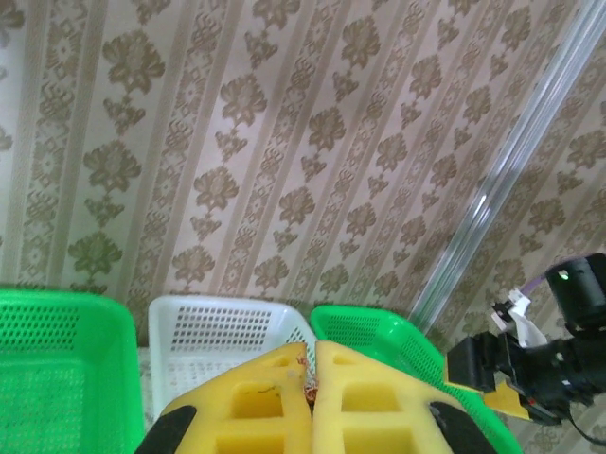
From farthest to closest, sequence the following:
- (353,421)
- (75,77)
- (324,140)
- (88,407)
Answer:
1. (324,140)
2. (88,407)
3. (75,77)
4. (353,421)

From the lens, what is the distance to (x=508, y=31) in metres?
0.634

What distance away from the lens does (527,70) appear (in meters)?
0.692

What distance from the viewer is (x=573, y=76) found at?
2.272 feet

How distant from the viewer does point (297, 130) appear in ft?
1.848

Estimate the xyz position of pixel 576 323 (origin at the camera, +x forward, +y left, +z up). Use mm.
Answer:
(373, -276, -99)

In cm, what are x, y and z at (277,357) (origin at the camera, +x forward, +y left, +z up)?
(8.3, 0.6, -2.9)

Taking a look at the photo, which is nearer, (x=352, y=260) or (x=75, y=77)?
(x=75, y=77)

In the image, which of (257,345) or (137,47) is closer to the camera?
(137,47)

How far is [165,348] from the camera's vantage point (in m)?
0.586

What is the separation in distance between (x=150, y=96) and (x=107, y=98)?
49 mm

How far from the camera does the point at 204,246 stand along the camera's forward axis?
1.938 ft

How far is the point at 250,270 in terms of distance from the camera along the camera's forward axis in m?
0.648

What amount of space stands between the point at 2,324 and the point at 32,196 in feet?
0.589

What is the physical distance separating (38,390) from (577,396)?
2.069 ft

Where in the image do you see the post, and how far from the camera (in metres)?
[511,170], 0.758 metres

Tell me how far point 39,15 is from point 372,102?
1.446 ft

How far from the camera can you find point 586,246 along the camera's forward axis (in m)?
0.638
